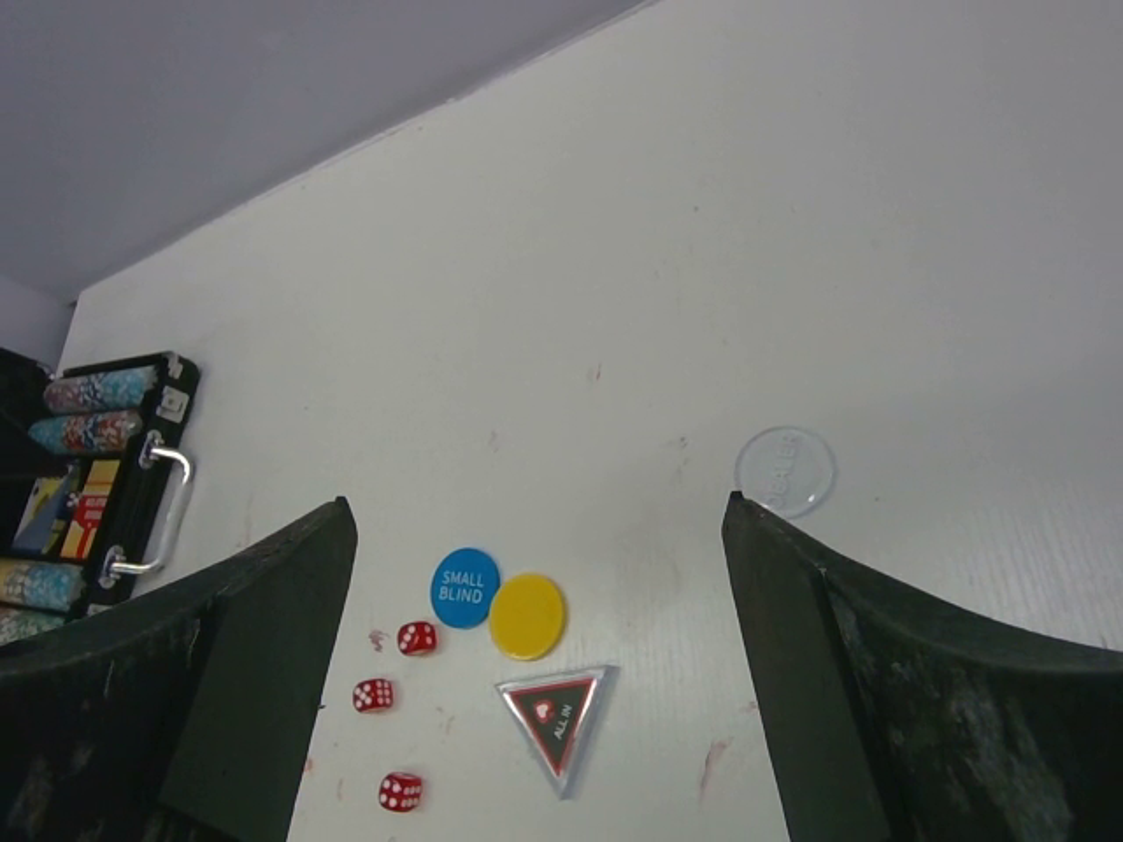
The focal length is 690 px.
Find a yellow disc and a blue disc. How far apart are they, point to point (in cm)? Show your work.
Yellow disc: pixel (529, 606), depth ≈ 40.6 cm
Blue disc: pixel (465, 579), depth ≈ 43.3 cm
Difference across the image ≈ 4.2 cm
Depth difference = 43.3 - 40.6 = 2.7 cm
Distance = √(difference across the image² + depth difference²) = √(4.2² + 2.7²) = 5.0 cm
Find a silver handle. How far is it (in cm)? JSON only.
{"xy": [114, 565], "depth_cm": 57.4}
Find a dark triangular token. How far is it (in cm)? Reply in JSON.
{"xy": [555, 709], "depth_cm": 37.1}
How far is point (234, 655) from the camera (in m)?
0.094
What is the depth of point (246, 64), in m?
0.598
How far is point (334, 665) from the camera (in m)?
0.463
